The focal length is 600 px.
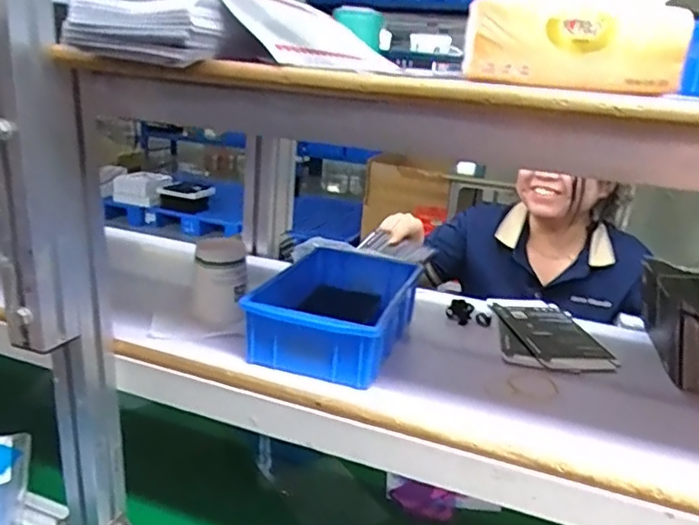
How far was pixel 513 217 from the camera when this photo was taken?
46.10 inches

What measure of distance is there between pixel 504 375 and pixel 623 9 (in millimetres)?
336

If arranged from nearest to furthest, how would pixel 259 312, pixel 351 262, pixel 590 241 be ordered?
pixel 259 312 → pixel 351 262 → pixel 590 241

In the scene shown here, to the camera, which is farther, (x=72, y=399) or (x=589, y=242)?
(x=589, y=242)

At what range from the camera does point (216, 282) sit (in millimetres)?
613

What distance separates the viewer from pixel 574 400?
53.9cm

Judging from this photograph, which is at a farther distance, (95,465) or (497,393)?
(95,465)

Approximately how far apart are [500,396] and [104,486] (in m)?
0.403

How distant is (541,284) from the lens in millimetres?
1170

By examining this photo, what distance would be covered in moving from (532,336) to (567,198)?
19.64 inches

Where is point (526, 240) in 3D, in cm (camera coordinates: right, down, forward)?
(34.4, -4.2, 115.9)

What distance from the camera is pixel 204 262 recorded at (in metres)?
0.602

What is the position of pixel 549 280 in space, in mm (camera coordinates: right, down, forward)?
(386, 35, 1153)

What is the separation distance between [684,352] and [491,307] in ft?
0.711

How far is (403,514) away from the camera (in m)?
0.705

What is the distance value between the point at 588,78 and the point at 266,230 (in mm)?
532

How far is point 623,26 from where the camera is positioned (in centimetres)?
36.2

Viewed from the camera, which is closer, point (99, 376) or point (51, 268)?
point (51, 268)

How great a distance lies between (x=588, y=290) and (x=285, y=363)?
0.784m

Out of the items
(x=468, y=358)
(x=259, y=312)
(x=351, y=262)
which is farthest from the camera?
(x=351, y=262)

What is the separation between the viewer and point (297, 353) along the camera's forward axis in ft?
1.746

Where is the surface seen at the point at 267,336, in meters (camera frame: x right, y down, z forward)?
(-0.073, 0.066, 0.533)

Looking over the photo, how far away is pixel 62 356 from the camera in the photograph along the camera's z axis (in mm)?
521
